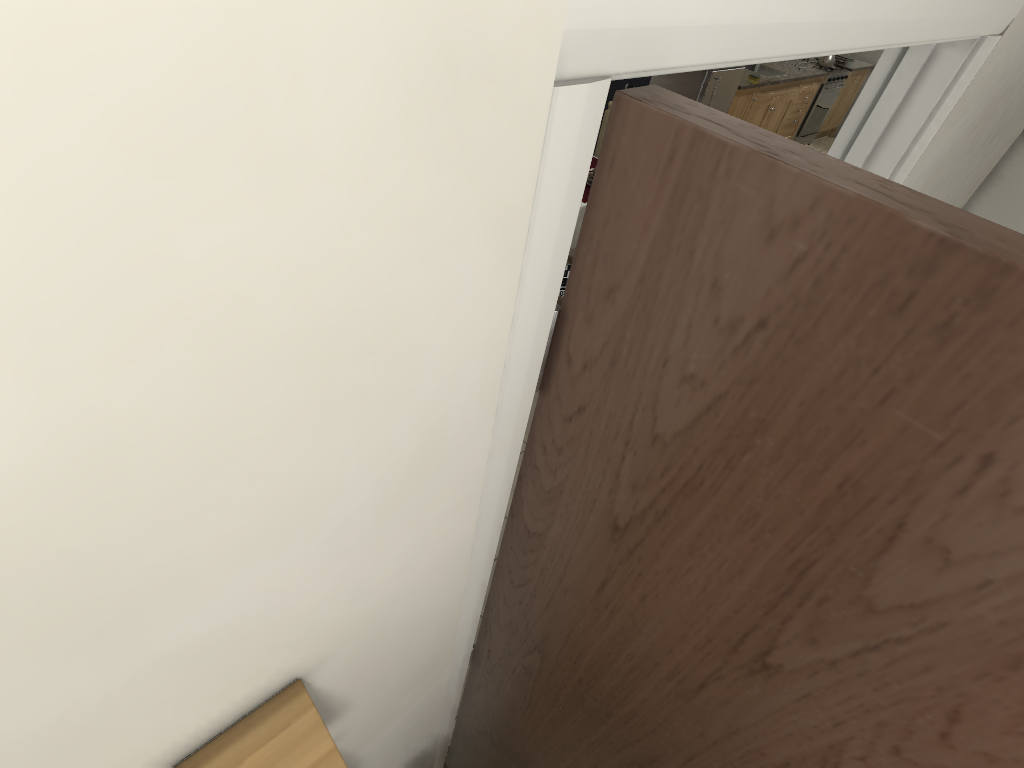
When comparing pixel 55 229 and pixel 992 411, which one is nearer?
pixel 55 229

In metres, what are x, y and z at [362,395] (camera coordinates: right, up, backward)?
(-0.087, -0.007, -0.305)

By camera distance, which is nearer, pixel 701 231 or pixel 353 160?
pixel 353 160

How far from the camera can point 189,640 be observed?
339 mm

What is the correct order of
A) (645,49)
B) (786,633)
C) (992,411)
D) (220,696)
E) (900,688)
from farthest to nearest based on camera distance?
(220,696) → (786,633) → (900,688) → (645,49) → (992,411)

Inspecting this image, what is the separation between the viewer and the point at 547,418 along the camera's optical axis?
48.5cm

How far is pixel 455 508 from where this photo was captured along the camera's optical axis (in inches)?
19.24

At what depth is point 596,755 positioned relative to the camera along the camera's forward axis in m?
0.727

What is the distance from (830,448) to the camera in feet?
0.972

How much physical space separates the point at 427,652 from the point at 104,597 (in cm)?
52.8

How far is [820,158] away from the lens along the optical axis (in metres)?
0.267

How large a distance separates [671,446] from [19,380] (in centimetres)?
35.5

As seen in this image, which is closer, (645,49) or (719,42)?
(645,49)

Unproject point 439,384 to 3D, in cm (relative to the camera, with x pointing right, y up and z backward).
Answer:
(-4.8, 0.0, -34.9)

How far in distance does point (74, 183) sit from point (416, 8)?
0.129 m

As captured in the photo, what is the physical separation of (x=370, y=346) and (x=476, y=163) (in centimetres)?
10.9

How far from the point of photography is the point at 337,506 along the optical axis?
35.7 centimetres

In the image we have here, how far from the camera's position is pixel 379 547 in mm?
435

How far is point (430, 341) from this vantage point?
0.316 metres

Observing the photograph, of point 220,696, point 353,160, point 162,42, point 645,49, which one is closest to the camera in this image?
point 162,42

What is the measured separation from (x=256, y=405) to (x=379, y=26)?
6.81 inches

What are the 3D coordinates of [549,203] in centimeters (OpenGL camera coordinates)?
(2.2, 10.7, -31.1)

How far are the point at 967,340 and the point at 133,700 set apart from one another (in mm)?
507
